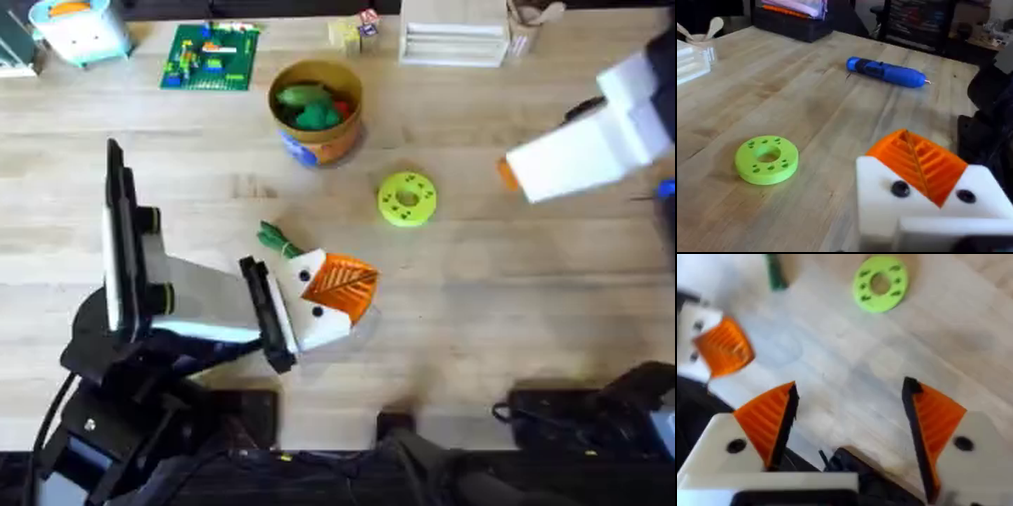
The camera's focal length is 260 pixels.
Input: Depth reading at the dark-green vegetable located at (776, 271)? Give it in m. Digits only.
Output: 0.461
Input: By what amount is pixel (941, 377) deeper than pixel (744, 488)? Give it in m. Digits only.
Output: 0.378
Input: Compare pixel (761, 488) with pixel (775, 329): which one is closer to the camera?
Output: pixel (761, 488)
